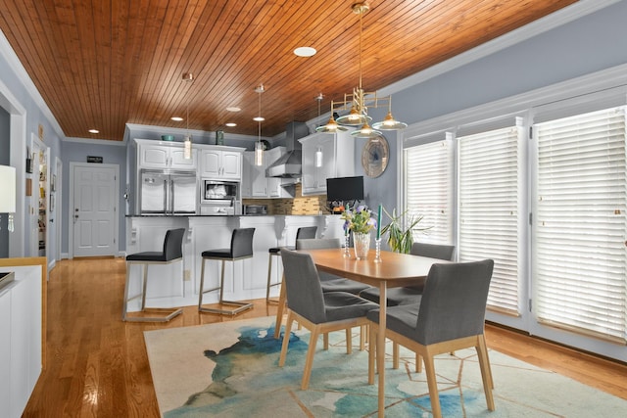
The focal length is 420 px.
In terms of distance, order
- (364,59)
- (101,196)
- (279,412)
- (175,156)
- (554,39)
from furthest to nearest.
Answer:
(101,196), (175,156), (364,59), (554,39), (279,412)

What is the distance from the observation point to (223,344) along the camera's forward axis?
11.0 ft

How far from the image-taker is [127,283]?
4.19 m

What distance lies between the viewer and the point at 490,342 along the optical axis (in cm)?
343

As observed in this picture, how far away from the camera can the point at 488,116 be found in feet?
12.7

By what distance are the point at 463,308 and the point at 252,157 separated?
660 cm

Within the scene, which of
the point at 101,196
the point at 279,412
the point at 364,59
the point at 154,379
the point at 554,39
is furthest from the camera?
the point at 101,196

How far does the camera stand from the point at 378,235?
291 cm

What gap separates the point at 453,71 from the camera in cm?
425

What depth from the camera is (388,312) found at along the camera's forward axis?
2.35 m

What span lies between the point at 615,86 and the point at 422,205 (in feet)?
7.05

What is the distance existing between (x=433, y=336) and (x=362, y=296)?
3.54 ft

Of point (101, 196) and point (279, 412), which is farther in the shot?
point (101, 196)

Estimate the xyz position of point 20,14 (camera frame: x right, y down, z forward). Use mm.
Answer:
(-2233, -1484, 3191)

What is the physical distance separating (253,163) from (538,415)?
6.71m

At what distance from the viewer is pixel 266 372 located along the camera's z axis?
2.75 meters

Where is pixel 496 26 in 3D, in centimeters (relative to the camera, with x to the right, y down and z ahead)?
(149, -149, 342)

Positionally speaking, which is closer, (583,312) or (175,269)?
(583,312)

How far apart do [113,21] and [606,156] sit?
3825mm

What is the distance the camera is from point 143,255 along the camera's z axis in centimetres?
408

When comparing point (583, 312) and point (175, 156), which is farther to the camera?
point (175, 156)

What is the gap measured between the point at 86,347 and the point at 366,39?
11.3 feet

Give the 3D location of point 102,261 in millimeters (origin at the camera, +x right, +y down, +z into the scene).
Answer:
(-4334, 1086, 8609)
